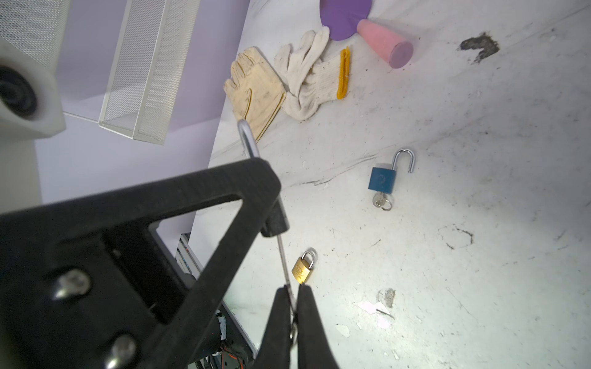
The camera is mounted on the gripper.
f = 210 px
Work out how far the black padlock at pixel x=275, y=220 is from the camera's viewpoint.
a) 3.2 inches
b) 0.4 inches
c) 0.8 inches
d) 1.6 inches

a) 3.2 inches

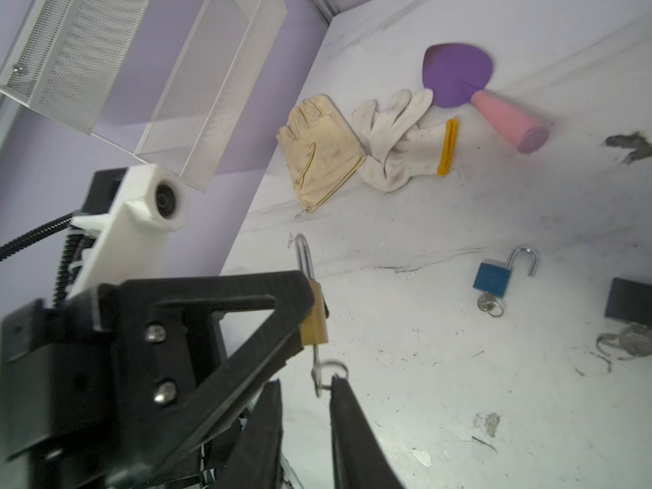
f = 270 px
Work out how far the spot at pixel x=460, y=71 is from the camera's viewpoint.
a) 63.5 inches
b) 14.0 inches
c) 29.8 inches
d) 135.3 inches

b) 14.0 inches

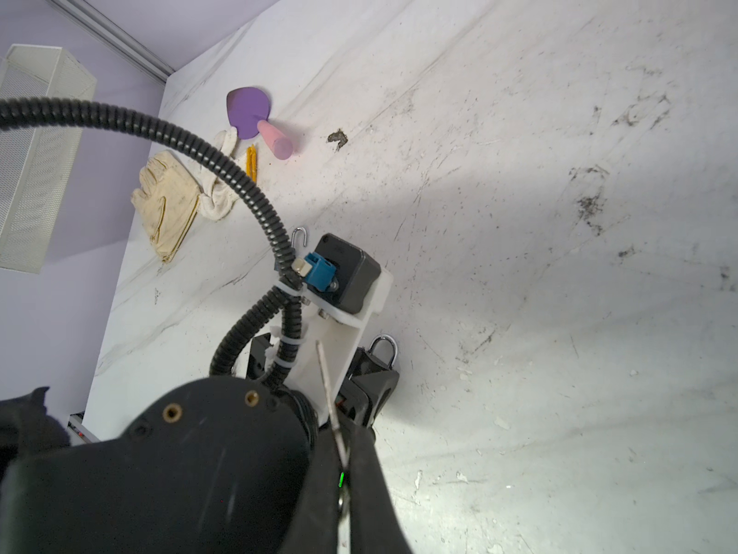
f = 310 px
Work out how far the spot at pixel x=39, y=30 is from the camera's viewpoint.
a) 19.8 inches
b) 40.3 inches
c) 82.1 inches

a) 19.8 inches

